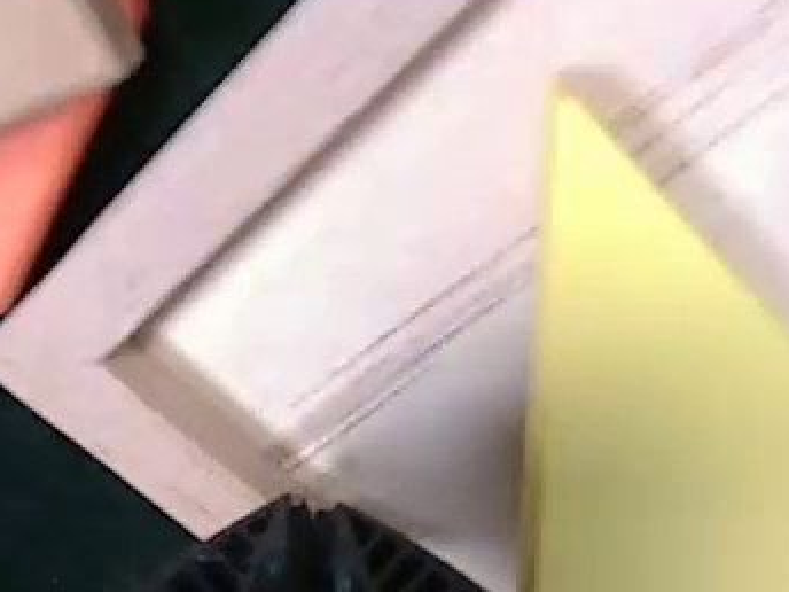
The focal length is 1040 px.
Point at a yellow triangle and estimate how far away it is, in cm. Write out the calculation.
Pixel: (696, 453)
Opposite edges: (523, 537), (773, 311)
Size in pixels = √((773 - 523)² + (537 - 311)²) = 337 px
True size ≈ 3.9 cm
Depth = focal length · true size / size in pixels = 1040 · 3.9 / 337 = 12.0 cm
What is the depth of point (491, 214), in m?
0.106
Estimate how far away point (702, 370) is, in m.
0.110
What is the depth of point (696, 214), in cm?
10.5
